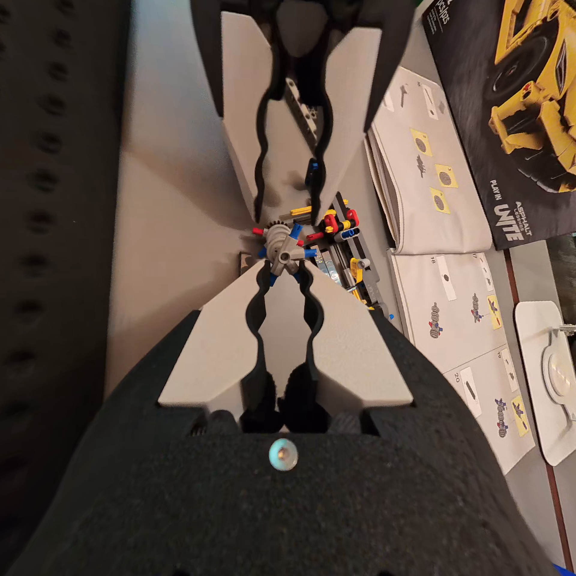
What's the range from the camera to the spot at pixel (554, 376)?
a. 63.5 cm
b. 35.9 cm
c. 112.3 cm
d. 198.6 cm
b

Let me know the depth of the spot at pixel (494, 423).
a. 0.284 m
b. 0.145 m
a

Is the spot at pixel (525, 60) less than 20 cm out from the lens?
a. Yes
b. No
b

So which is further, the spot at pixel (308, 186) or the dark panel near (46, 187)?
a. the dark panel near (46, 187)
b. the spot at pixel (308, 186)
b

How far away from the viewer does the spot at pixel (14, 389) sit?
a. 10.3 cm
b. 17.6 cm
a

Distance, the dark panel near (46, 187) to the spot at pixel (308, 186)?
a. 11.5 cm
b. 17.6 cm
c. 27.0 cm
b

